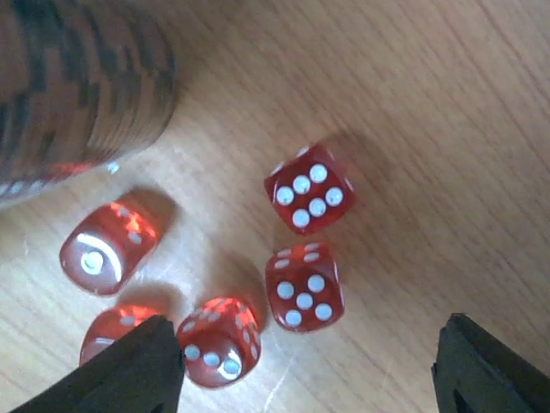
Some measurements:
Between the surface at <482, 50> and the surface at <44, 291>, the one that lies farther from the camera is the surface at <44, 291>.
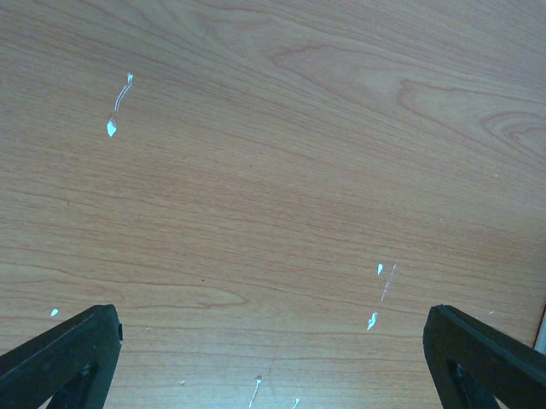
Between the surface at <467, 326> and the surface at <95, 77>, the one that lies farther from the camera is the surface at <95, 77>.
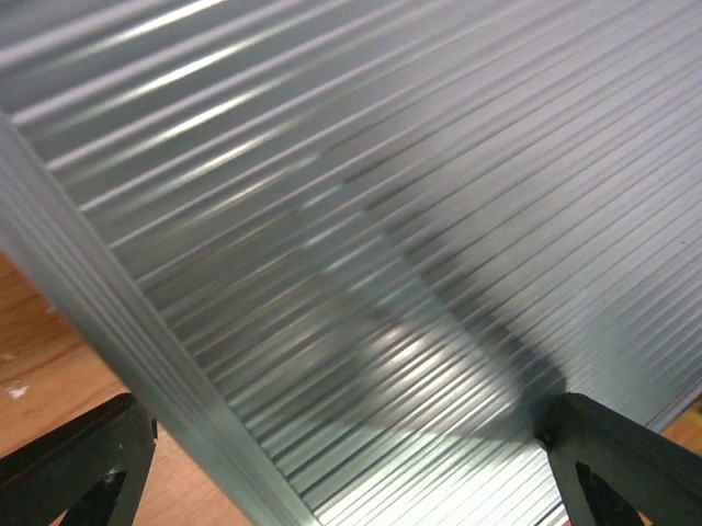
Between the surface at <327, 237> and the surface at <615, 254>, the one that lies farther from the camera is the surface at <615, 254>.
